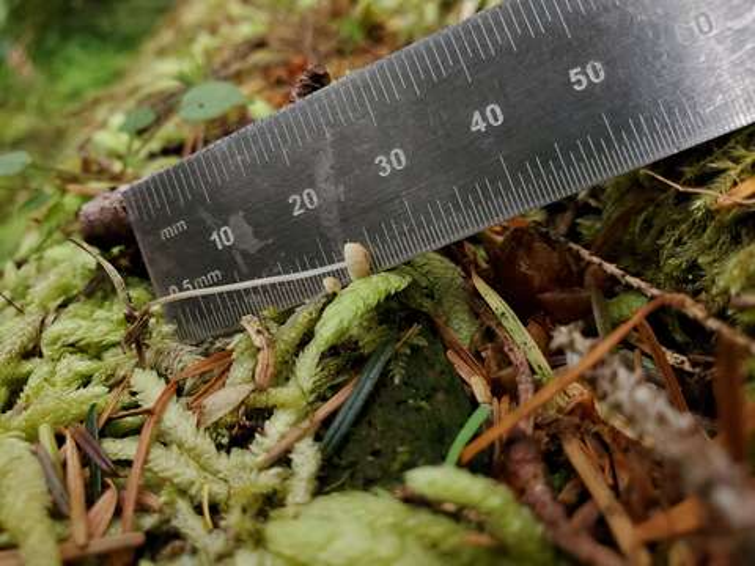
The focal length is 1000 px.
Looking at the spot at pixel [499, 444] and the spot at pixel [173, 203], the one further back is the spot at pixel [173, 203].
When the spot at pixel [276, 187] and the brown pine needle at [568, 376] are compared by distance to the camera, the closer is the brown pine needle at [568, 376].
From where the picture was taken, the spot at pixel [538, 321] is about 4 inches away.
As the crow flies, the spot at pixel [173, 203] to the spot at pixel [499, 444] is 2 inches.
